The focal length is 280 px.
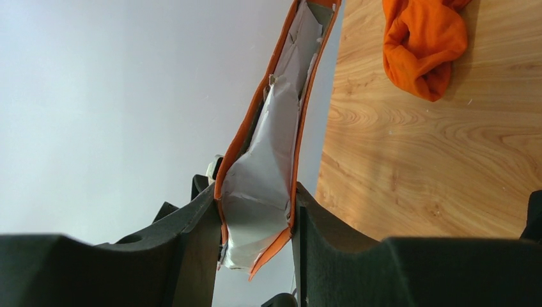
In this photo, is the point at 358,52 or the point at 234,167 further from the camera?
the point at 358,52

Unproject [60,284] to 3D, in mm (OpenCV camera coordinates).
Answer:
(-26, 17, 34)

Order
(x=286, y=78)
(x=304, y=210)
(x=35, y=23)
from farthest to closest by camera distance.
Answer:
(x=35, y=23) > (x=286, y=78) > (x=304, y=210)

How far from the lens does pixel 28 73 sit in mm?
641

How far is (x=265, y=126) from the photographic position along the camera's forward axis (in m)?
0.118

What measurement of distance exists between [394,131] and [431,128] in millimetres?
80

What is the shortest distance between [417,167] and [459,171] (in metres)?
0.070

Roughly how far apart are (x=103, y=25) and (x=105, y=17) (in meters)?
0.019

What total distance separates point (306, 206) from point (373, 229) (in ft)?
1.366

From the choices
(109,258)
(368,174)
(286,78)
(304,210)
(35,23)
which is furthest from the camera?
(35,23)

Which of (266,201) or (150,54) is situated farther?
(150,54)

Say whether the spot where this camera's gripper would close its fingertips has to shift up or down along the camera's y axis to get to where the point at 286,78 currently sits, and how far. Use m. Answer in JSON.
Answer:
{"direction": "up", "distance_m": 0.053}

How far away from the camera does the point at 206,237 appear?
0.315 ft

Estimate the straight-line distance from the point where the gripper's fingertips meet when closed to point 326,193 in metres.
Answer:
0.567

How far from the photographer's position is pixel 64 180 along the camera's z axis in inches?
27.77

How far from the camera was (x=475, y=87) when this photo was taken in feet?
0.983

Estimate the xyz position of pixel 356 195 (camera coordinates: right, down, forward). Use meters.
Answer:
(0.173, 0.085, 0.538)

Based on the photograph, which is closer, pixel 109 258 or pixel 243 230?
pixel 109 258

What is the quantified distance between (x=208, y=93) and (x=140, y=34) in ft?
0.691

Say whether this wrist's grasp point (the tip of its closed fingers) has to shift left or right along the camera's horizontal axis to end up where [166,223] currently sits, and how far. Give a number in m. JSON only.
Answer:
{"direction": "left", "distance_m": 0.027}

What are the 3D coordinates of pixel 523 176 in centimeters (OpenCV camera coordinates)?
(23.0, 2.2, 24.5)

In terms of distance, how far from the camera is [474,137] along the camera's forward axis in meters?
0.297

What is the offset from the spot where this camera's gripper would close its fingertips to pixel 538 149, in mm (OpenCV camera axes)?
(240, -22, 87)

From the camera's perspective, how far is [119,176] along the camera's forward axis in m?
0.724

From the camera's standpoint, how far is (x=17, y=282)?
30mm

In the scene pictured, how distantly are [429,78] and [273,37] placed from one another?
465 millimetres

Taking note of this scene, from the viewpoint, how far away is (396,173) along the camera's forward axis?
1.389 ft
